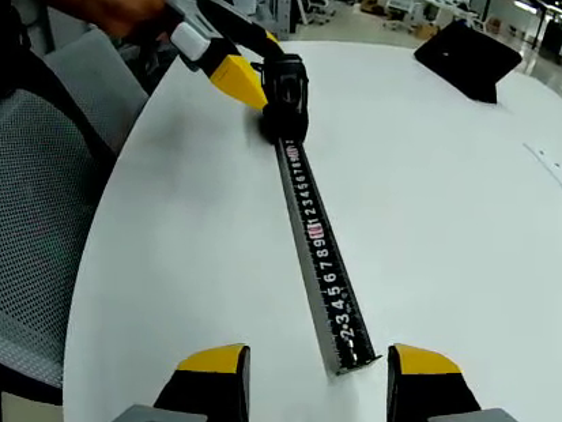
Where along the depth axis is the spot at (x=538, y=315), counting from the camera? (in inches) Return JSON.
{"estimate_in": 6.2}
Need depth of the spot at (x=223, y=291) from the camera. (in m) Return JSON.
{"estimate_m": 0.193}
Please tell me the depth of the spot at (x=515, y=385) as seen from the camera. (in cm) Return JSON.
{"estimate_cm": 12.6}
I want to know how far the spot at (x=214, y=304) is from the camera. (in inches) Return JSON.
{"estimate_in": 7.3}
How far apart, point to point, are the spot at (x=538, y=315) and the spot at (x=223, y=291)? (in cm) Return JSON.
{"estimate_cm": 25.6}
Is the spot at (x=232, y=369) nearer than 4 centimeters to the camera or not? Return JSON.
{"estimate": false}
